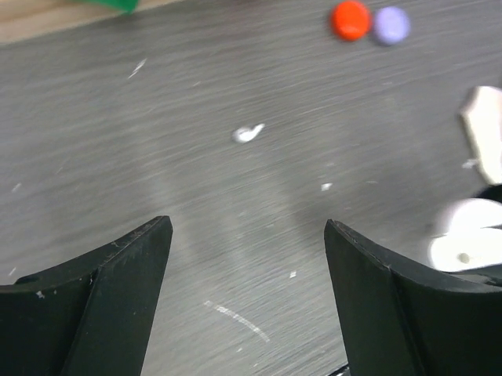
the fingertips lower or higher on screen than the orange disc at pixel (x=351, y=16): Lower.
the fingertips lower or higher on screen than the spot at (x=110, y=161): Lower.
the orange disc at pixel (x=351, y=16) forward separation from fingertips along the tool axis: 32 cm.
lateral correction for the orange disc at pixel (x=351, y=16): Right 12 cm.
